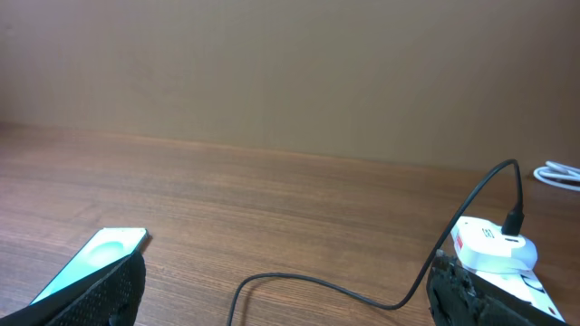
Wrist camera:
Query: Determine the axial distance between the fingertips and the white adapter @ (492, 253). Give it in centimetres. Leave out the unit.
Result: 16.0
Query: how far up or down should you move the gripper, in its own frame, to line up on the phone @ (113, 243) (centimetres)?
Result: down 17.1
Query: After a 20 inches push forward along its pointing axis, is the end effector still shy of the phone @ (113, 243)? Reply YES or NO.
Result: NO
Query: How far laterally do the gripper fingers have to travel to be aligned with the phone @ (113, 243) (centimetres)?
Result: left 21.7
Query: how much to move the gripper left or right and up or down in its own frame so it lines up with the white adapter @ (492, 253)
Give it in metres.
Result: right 0.207, down 0.135
